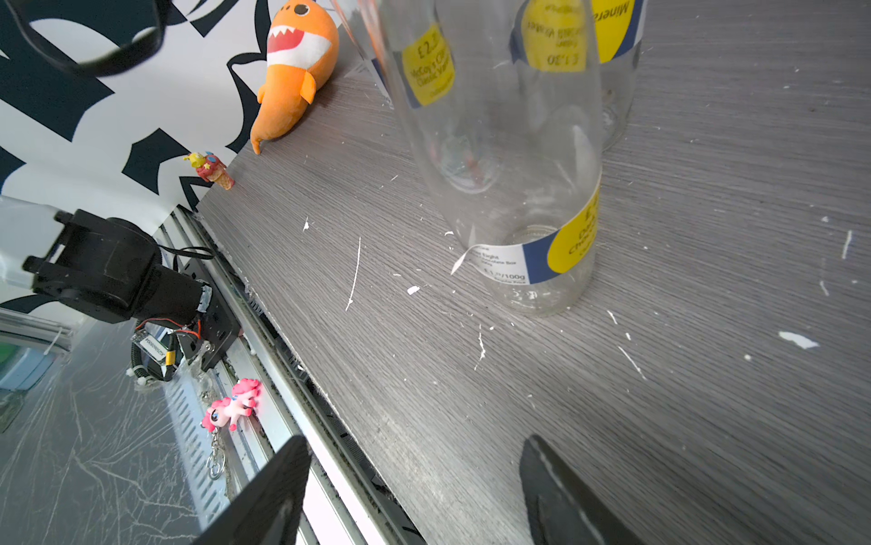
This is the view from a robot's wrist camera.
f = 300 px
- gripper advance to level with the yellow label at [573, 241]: 6 centimetres
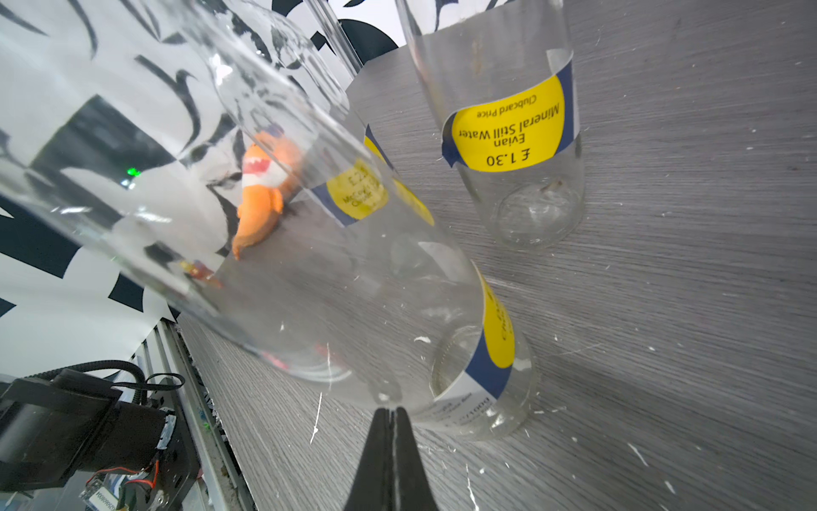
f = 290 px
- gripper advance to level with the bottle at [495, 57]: 7 centimetres
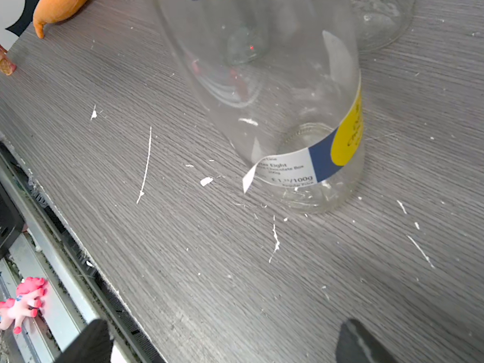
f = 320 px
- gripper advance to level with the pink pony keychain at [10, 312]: 13 centimetres
